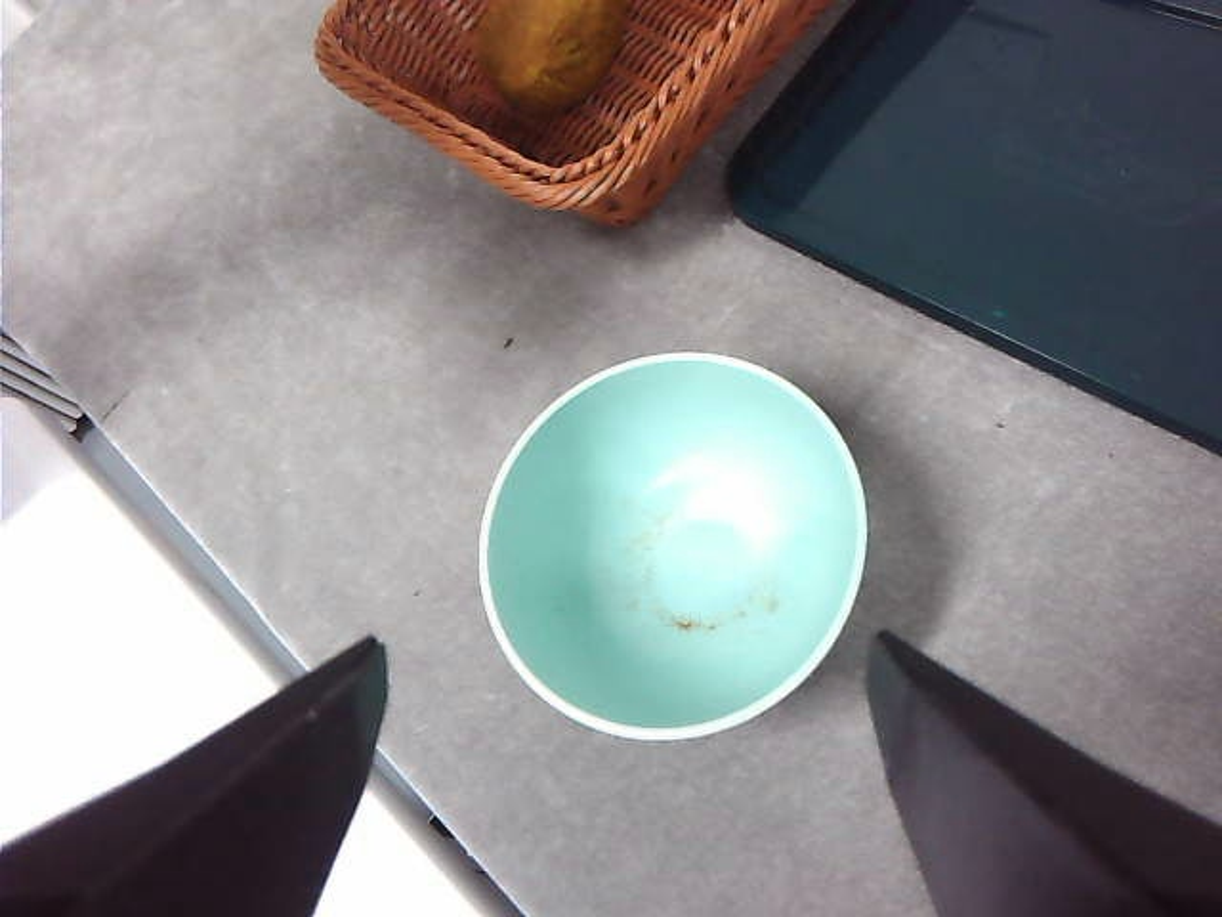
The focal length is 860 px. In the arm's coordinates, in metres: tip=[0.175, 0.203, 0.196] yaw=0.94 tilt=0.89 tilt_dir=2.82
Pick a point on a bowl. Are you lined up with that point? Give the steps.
Bowl: at (667, 545)
Where the gripper would land, going straight down: (819, 787)
Gap right in the picture ≈ -0.046 m
Gap up in the picture ≈ 0.084 m
Picture right, in the arm's axes = (cos(yaw), sin(yaw)) = (cos(0.94), sin(0.94)) = (0.590, 0.808)
Picture up, in the arm's axes = (-sin(yaw), cos(yaw)) = (-0.808, 0.590)
Move = gap right * picture right + gap up * picture up = -0.046 * (0.590, 0.808) + 0.084 * (-0.808, 0.590) = (-0.095, 0.012) m
New position = tip + move = (0.175, 0.203) + (-0.095, 0.012) = (0.080, 0.215) m
Distance to move = sqrt((-0.095)^2 + 0.012^2) = 0.096 m
Lined up (within 0.02 m)? 0.096 >= 0.02, so no
